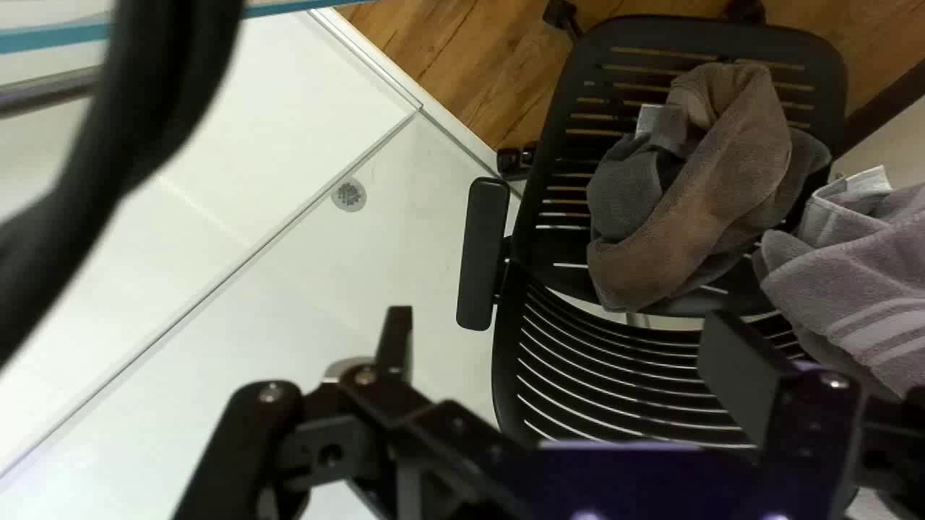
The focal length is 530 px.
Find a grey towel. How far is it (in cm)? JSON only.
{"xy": [676, 226], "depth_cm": 79.9}
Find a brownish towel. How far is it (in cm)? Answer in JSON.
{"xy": [720, 193], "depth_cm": 79.3}
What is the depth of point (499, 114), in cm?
133.0
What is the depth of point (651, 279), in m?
0.874
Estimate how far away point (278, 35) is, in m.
1.277
